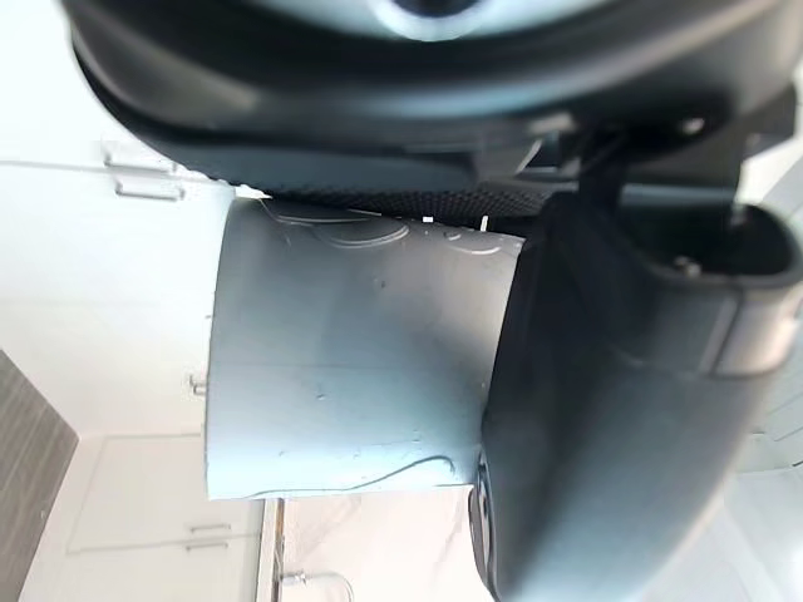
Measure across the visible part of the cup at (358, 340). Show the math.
Actual size ≈ 5.5 cm
Opposite edges: (339, 492), (375, 216)
Size in pixels = √((375 − 339)² + (492 − 216)²) = 278 px
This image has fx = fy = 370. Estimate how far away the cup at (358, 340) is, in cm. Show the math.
Depth = focal length × actual size ÷ size in pixels = 370 × 5.5 ÷ 278 = 7.3 cm
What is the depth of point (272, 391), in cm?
6.8
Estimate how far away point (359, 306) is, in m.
0.071
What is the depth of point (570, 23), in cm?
3.6
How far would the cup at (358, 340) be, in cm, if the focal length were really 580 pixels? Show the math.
Depth = focal length × actual size ÷ size in pixels = 580 × 5.5 ÷ 278 = 11.5 cm
